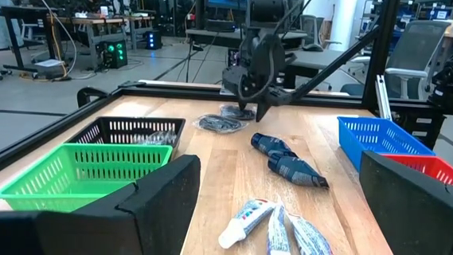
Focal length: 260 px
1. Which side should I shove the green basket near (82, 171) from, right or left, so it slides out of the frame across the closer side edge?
right
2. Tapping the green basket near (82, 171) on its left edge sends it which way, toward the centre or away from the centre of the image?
toward the centre
